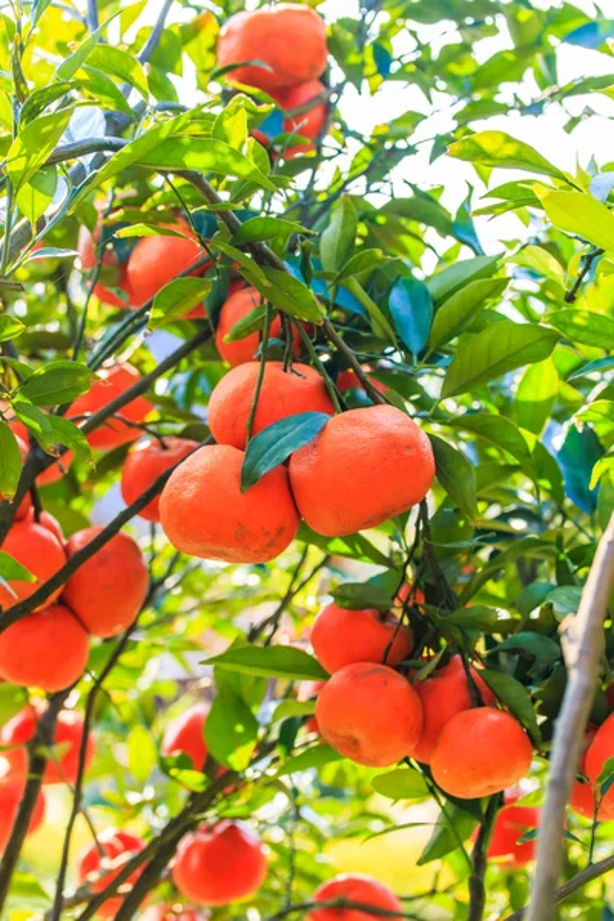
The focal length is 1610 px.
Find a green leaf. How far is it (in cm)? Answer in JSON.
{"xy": [270, 662], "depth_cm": 88.3}
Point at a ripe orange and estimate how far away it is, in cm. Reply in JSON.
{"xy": [361, 470], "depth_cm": 74.0}
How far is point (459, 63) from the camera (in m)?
1.166
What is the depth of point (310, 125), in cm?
109.2
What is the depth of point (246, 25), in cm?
104.0
